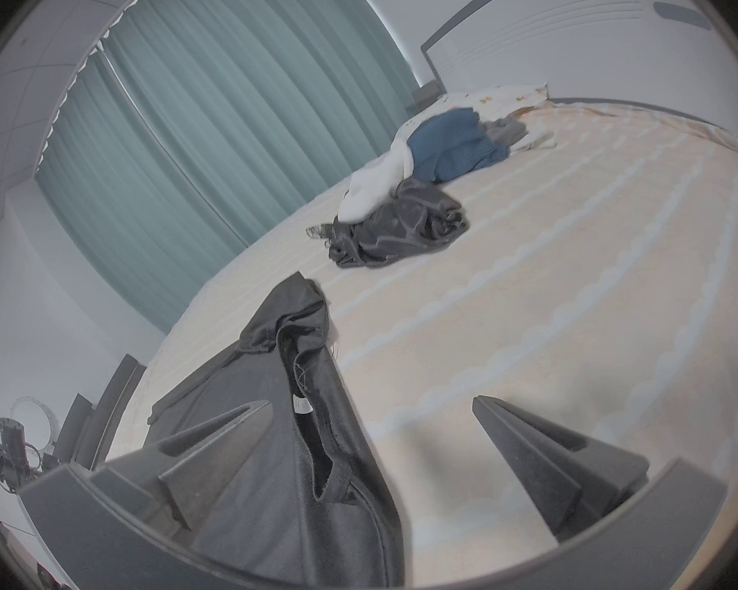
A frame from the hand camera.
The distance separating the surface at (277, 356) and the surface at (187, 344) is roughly 0.560 m.
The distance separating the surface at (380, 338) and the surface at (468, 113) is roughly 0.424 m.
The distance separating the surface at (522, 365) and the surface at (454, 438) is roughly 0.065 m.
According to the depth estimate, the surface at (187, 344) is 0.574 m from the camera.
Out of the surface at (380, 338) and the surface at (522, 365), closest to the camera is the surface at (522, 365).
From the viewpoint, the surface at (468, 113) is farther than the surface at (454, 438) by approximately 0.194 m.
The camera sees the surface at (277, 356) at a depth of 0.270 m.
